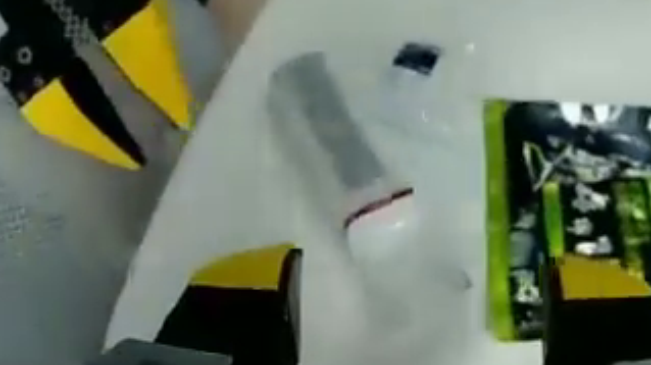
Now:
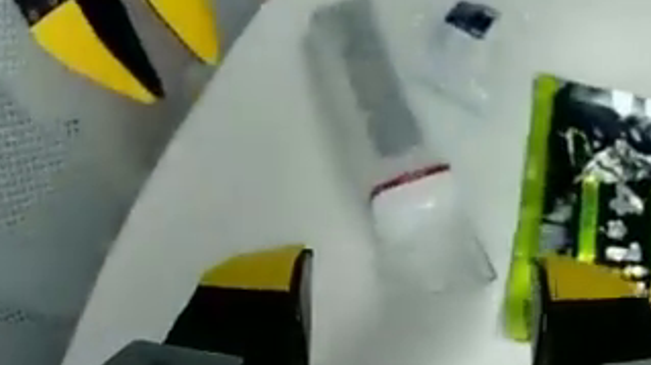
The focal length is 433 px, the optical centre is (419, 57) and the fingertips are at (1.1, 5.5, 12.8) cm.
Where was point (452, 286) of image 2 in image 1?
[430, 296]
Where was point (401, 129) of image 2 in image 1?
[364, 164]
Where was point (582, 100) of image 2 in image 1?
[537, 116]
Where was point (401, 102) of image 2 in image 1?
[361, 140]
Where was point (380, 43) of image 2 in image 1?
[336, 90]
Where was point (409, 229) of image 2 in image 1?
[383, 249]
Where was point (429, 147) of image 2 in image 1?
[392, 178]
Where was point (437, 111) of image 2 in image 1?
[395, 145]
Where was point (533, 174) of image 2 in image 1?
[495, 190]
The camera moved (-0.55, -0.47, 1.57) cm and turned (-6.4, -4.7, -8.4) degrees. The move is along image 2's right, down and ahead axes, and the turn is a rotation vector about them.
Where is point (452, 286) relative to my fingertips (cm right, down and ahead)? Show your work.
Match in image 1: (430, 296)
Lens distortion: too large to triangulate
Depth ~ 13.6 cm
Right of the camera ~ 1.1 cm
Down from the camera ~ 8.0 cm
From the fingertips = (right, down, depth) - fingertips = (1.1, 8.0, 13.6) - (1.1, 5.5, 12.8) = (0.0, 2.5, 0.8) cm
If I closed now, would that point be between the fingertips? no
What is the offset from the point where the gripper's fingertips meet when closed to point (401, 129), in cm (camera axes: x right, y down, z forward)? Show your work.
Match in image 1: (364, 164)
Lens distortion: too large to triangulate
Depth ~ 14.0 cm
Right of the camera = (x - centre x) * depth / focal length = (401 - 419) * 14.0 / 433 = -0.6 cm
Down from the camera = (y - centre y) * depth / focal length = (129 - 57) * 14.0 / 433 = 2.3 cm
From the fingertips = (right, down, depth) - fingertips = (-0.6, 2.3, 14.0) - (1.1, 5.5, 12.8) = (-1.7, -3.2, 1.2) cm
If I closed now, would that point be between the fingertips? no
